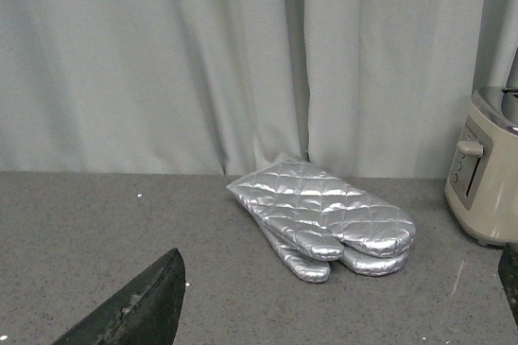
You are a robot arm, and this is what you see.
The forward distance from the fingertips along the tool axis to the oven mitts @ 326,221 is 35.5 centimetres.
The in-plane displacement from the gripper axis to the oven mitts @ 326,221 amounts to 2.5 centimetres right and 23.8 centimetres down.
